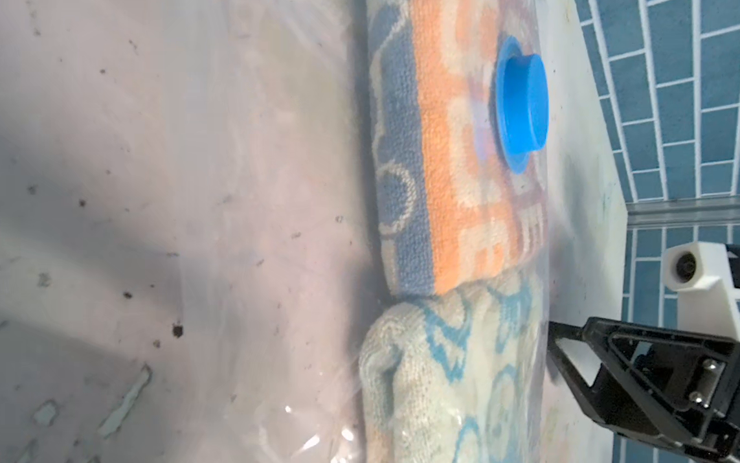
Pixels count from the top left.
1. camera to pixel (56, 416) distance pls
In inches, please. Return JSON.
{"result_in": 3.2}
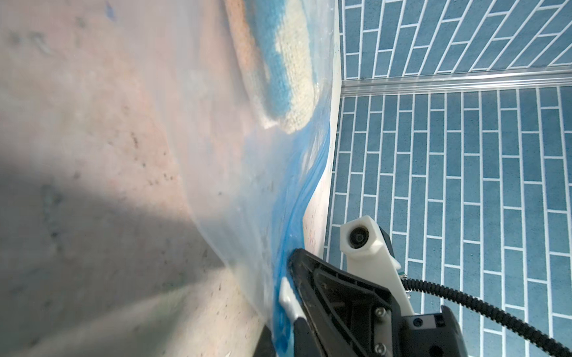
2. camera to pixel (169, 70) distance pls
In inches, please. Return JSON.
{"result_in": 2.9}
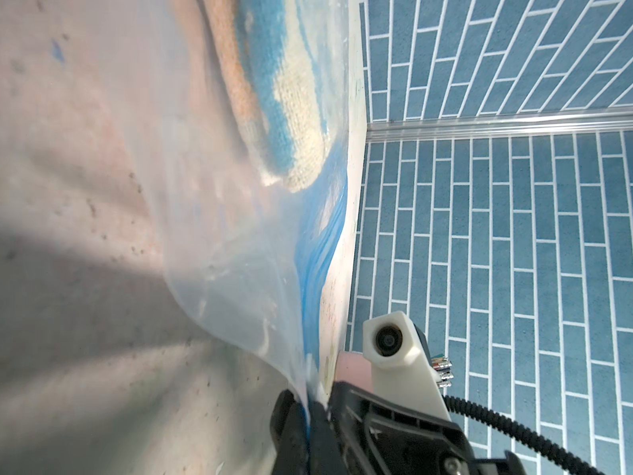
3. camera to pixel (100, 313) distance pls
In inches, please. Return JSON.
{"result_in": 2.5}
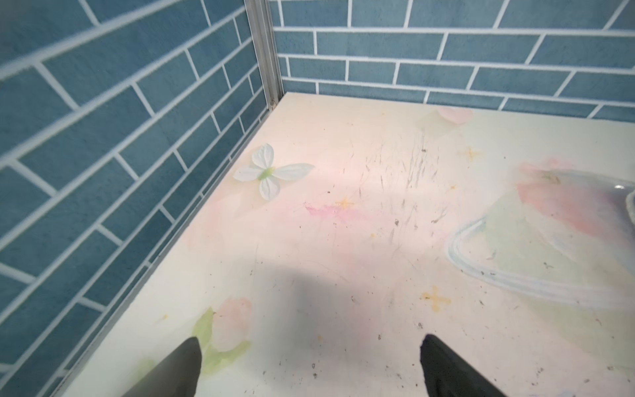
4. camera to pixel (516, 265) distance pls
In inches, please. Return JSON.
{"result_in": 8.8}
